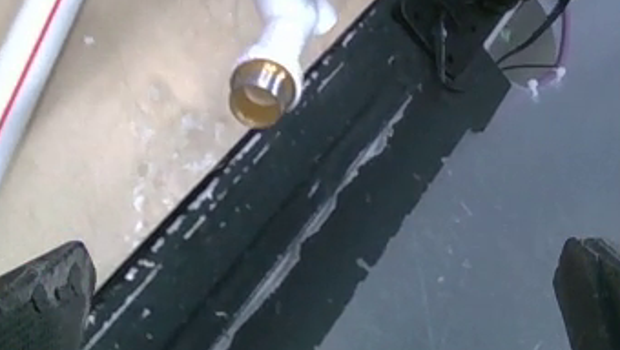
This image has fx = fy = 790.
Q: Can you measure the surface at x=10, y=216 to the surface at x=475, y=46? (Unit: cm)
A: around 34.9cm
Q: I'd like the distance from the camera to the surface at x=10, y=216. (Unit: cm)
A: around 38.6cm
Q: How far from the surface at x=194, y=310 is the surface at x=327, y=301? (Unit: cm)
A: around 8.2cm
